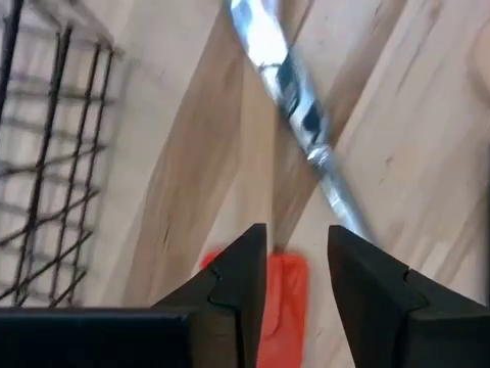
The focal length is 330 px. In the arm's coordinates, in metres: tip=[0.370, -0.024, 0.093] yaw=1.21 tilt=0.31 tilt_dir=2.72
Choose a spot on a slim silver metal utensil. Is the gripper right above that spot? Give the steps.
Slim silver metal utensil: at (270, 52)
Where the gripper would land: (281, 214)
Error right in the image ≈ -0.007 m
Error up in the image ≈ 0.087 m
Image right, in the arm's axes = (cos(yaw), sin(yaw)) = (cos(1.21), sin(1.21)) = (0.353, 0.936)
Image up, in the arm's axes = (-sin(yaw), cos(yaw)) = (-0.936, 0.353)
Move = error right * image right + error up * image up = -0.007 * (0.353, 0.936) + 0.087 * (-0.936, 0.353) = (-0.084, 0.024) m
Target = tip + move = (0.370, -0.024) + (-0.084, 0.024) = (0.286, 0.000) m
Length of the move = sqrt((-0.084)^2 + 0.024^2) = 0.087 m
Lined up (within 0.02 m)? 0.087 >= 0.02, so no
